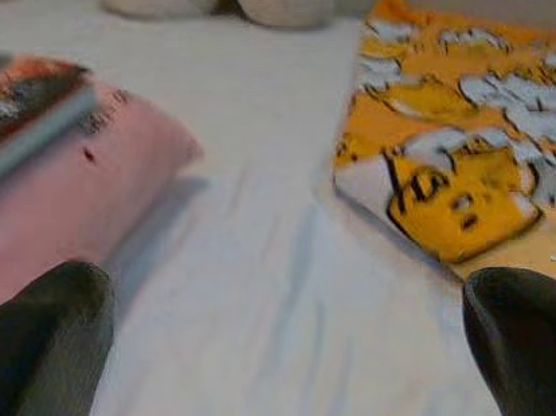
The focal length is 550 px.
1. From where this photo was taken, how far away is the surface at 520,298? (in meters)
0.088 meters
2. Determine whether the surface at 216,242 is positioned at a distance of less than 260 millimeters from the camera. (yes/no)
no
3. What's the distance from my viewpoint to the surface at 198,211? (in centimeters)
46.7 centimeters
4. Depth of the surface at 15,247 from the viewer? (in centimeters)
25.1 centimeters
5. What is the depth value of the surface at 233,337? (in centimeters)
33.9 centimeters
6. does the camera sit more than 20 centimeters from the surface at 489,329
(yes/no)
no
